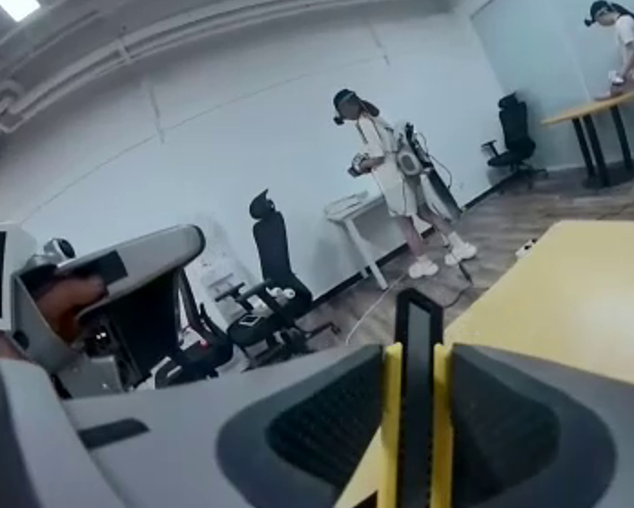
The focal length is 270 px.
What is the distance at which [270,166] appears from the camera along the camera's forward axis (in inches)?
98.86

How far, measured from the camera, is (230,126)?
2.420m

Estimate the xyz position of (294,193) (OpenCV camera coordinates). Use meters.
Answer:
(-0.220, -0.541, 2.572)

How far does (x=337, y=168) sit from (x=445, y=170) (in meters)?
1.228

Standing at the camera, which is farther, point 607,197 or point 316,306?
point 316,306

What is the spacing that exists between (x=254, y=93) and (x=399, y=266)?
211.1 cm

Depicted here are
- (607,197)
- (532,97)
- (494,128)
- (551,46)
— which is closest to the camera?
(607,197)

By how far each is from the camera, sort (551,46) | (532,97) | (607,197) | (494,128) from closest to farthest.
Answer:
(607,197)
(551,46)
(532,97)
(494,128)

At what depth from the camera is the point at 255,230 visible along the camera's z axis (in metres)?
2.120

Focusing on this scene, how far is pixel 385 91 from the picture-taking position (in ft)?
8.249

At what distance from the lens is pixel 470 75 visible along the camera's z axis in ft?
8.315

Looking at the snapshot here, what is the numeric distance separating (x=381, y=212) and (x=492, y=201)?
4.398ft

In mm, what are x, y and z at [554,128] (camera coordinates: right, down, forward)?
(2513, -1362, 2032)

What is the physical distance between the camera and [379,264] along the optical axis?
276.3cm

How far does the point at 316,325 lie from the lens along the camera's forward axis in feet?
7.938

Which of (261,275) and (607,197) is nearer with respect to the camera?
(607,197)

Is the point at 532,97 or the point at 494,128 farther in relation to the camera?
the point at 494,128

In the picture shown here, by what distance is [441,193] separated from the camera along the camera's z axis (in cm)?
175.4

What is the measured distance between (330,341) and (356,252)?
1000mm

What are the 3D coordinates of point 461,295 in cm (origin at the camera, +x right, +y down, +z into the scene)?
(86.9, 28.6, 154.5)

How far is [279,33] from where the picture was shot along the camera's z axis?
2326mm

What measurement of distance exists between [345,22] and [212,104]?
160.8 centimetres

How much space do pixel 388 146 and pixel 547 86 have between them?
209.4 cm
